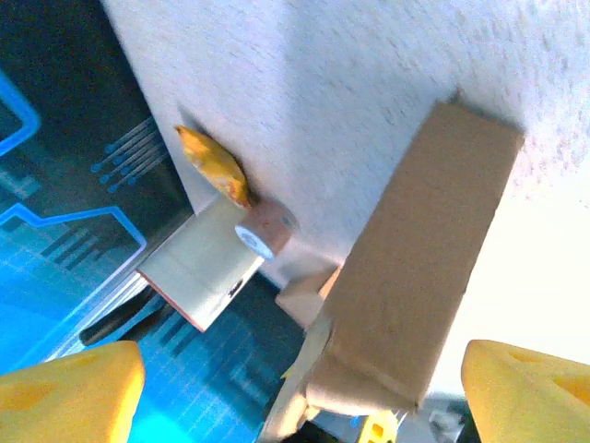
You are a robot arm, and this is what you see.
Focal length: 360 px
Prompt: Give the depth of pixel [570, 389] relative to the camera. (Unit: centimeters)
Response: Its depth is about 7.0 centimeters.

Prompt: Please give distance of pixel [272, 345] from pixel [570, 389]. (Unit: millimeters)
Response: It comes to 920 millimeters.

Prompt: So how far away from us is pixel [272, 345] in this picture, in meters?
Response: It's about 0.938 meters away.

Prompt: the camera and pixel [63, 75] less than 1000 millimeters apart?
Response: Yes

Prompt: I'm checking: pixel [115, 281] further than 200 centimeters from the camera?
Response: No

